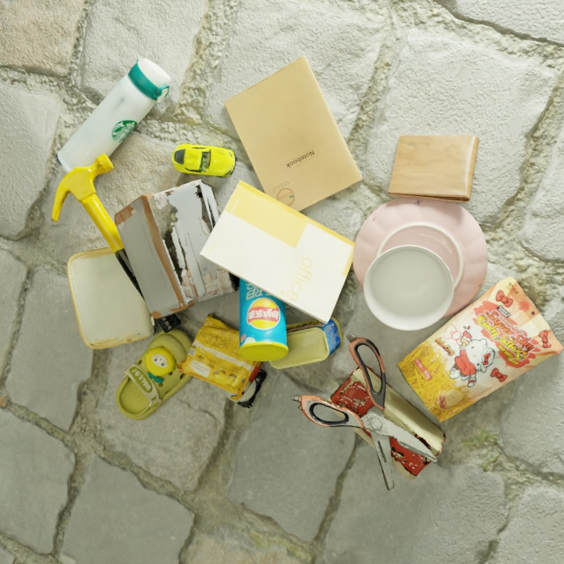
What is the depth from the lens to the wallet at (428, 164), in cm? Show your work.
Edge pixels: (392, 168), (474, 168)
Real size across the view ≈ 11.6 cm
Apparent size = 474 - 392 = 82 px
Focal length ≈ 720 px
Distance = focal length · real size / apparent size = 720 · 11.6 / 82 = 101.9 cm
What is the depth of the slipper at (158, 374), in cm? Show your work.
Edge pixels: (190, 337), (124, 415)
Real size across the view ≈ 16.8 cm
Apparent size = √((190 - 124)² + (415 - 337)²) = 102 px
Distance = focal length · real size / apparent size = 720 · 16.8 / 102 = 118.6 cm
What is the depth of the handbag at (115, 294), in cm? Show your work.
Edge pixels: (100, 248), (123, 345)
Real size across the view ≈ 16.6 cm
Apparent size = √((123 - 100)² + (345 - 248)²) = 100 px
Distance = focal length · real size / apparent size = 720 · 16.6 / 100 = 119.5 cm
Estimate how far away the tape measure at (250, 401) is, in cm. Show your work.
Edge pixels: (236, 403), (267, 373)
Real size across the view ≈ 6.9 cm
Apparent size = √((267 - 236)² + (403 - 373)²) = 43 px
Distance = focal length · real size / apparent size = 720 · 6.9 / 43 = 115.5 cm
